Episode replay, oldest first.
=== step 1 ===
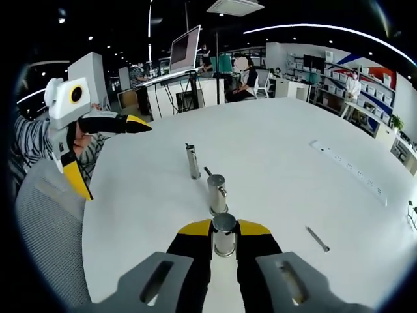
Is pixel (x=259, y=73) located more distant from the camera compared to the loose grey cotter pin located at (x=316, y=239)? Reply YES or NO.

YES

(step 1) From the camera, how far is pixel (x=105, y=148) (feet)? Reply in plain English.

About 1.2 feet.

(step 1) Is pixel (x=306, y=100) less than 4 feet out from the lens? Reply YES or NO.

NO

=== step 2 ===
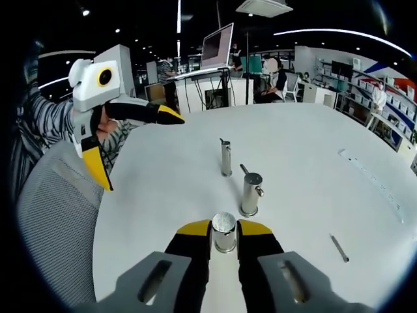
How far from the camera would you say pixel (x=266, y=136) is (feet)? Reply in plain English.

The camera is 1.1 feet from pixel (x=266, y=136).

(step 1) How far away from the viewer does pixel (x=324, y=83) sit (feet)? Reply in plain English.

Roughly 10.8 feet.

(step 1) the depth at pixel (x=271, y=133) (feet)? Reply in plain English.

Around 1.2 feet.

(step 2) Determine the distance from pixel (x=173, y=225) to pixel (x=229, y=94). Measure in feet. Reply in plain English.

Best guess: 6.9 feet.

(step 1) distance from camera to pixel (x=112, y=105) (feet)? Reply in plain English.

The depth is 11.5 feet.

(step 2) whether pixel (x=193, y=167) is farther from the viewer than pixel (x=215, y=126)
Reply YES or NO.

NO

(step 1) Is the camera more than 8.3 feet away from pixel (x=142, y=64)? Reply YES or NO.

YES

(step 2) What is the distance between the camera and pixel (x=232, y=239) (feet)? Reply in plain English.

That's 0.4 feet.

